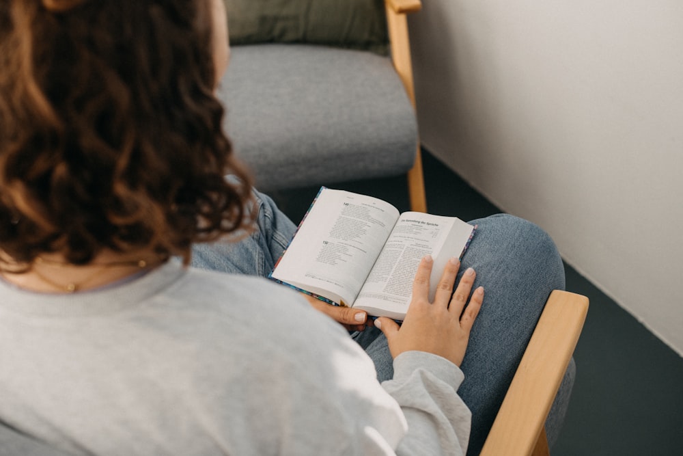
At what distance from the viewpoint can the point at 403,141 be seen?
158cm

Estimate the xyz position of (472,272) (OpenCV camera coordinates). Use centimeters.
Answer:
(19, 6, 92)

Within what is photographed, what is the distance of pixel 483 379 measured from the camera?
2.84 feet

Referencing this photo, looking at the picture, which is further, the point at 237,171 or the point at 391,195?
the point at 391,195

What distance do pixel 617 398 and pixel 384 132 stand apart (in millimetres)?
787

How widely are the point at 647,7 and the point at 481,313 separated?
62 cm

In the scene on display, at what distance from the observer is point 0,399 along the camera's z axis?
1.67 feet

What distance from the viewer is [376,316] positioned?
39.0 inches

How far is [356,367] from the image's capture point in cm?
56

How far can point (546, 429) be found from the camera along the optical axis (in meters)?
1.01

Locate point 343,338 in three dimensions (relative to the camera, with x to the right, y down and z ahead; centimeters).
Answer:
(0, 10, 55)

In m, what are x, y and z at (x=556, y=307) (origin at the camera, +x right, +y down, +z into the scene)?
(0.30, 0.11, 0.90)

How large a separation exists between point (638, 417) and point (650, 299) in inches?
10.3

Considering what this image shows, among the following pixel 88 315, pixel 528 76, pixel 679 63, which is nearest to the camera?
pixel 88 315

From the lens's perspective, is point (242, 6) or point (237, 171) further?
point (242, 6)

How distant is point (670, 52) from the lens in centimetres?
109

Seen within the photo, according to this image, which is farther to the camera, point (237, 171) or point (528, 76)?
point (528, 76)

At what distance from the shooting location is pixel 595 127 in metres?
1.34

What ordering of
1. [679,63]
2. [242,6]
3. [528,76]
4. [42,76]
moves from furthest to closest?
1. [242,6]
2. [528,76]
3. [679,63]
4. [42,76]

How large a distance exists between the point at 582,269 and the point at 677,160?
475 mm

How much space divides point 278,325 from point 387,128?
1.14m

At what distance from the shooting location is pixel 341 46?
180 cm

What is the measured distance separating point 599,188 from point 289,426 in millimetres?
1120
